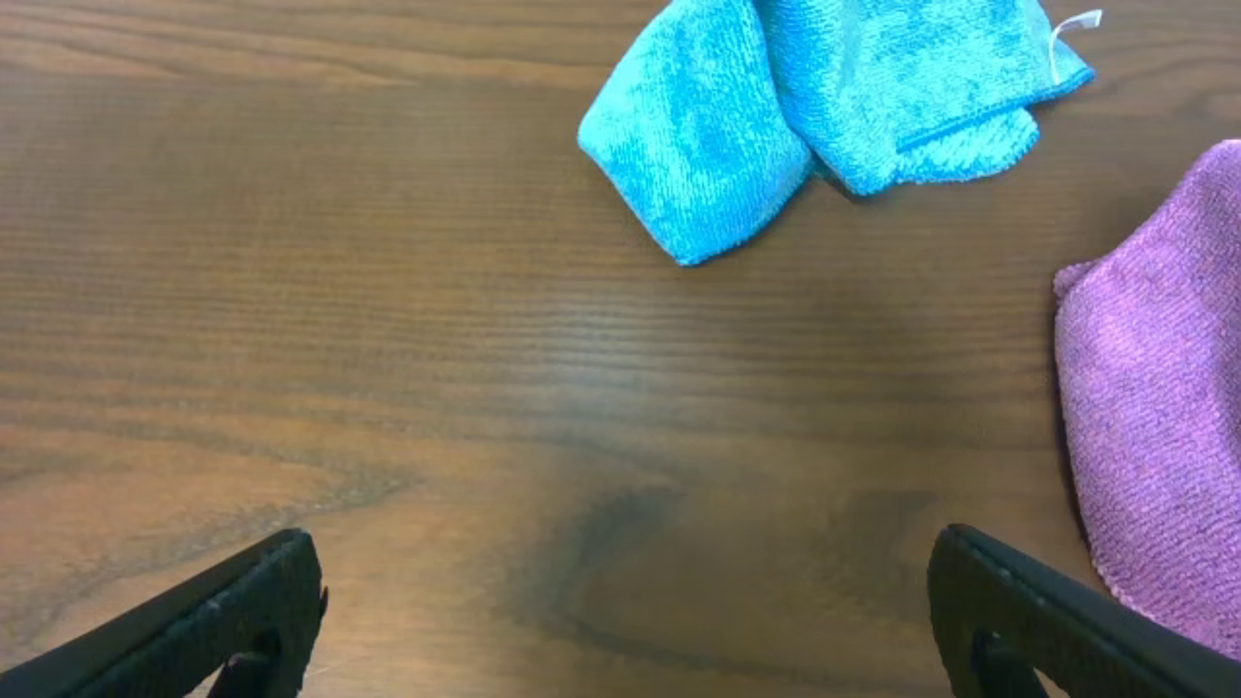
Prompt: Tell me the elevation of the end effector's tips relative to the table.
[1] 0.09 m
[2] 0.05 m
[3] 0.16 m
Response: 1

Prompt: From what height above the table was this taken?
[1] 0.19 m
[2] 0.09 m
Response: 1

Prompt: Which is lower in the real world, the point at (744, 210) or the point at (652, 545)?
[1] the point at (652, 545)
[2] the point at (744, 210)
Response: 1

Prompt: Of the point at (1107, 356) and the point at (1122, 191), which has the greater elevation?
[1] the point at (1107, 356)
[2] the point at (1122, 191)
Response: 1

